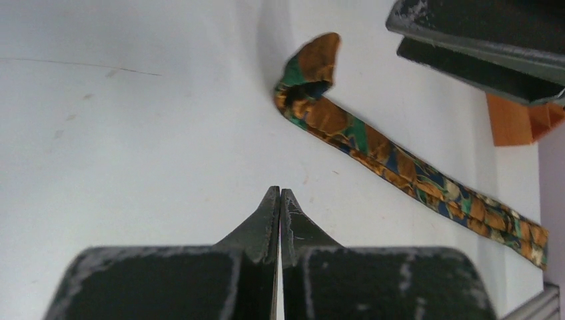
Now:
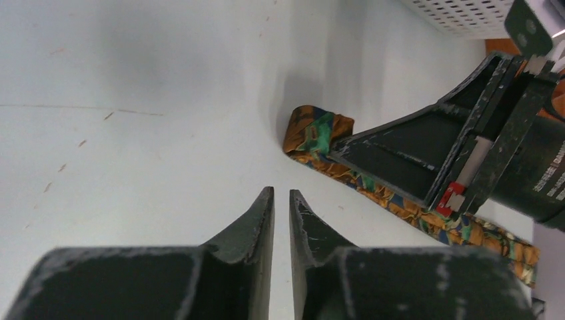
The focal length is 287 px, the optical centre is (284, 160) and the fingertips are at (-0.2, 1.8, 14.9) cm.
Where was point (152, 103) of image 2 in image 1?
[150, 64]
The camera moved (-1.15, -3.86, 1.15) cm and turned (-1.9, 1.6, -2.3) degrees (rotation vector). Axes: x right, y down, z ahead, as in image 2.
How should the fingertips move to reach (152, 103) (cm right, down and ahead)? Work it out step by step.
Same point in image 1: (150, 64)
Lens distortion: small
With the camera's turn undone = (150, 64) rotated by (1.9, -1.6, 2.3) degrees = (143, 46)
Disparity in y = 46 − 103 = -57 px
Pixels from centre = 46 − 160 = -114 px
Depth = (focal length × move down − pixels from centre × move ahead) / disparity = (287 × (-3.86) − (-114) × 1.15) / (-57) = (-1107.82 − (-131.1)) / (-57) = -976.72 / (-57) = 17.1 cm
Right of the camera = (x − centre x) × depth / focal length = (152 − 284) × 17.1 / 287 = -7.9 cm
Down from the camera = (y − centre y) × depth / focal length = (103 − 160) × 17.1 / 287 = -3.4 cm
Offset = (right, down, depth) − fingertips = (-7.9, -3.4, 17.1) − (-0.2, 1.8, 14.9) = (-7.7, -5.2, 2.2) cm
Between the fingers? no
